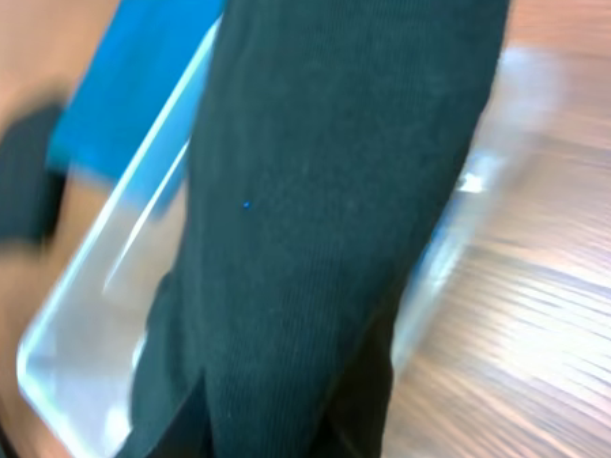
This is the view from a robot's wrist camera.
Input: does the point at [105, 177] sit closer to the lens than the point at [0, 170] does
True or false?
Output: True
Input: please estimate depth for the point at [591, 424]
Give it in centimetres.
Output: 33.7 cm
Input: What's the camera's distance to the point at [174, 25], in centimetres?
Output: 53.8 cm
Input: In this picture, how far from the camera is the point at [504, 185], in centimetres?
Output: 40.7 cm
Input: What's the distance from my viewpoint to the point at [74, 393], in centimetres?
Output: 39.3 cm
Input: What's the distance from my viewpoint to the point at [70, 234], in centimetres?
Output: 57.7 cm
